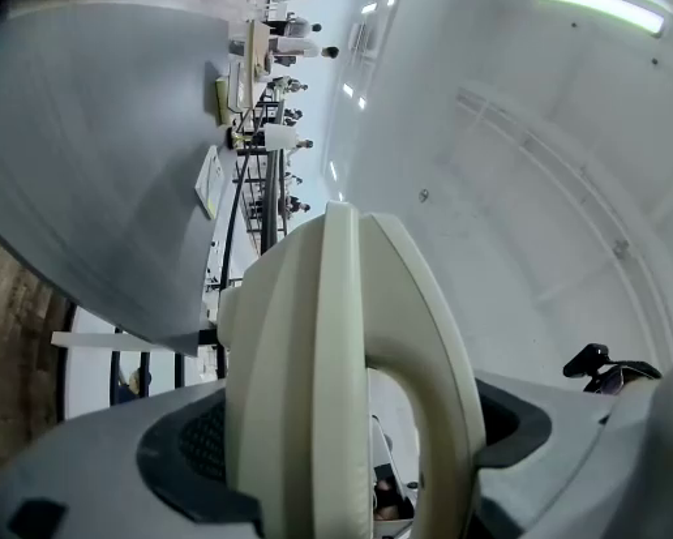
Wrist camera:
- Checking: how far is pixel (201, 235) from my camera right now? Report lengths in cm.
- ~68.7 cm
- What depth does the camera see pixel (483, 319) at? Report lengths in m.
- ~2.499 m
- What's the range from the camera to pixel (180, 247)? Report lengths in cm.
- ~52.8 cm
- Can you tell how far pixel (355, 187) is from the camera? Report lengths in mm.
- ~3718 mm
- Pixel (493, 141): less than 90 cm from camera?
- no
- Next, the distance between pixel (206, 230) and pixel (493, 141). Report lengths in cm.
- ~328.9 cm
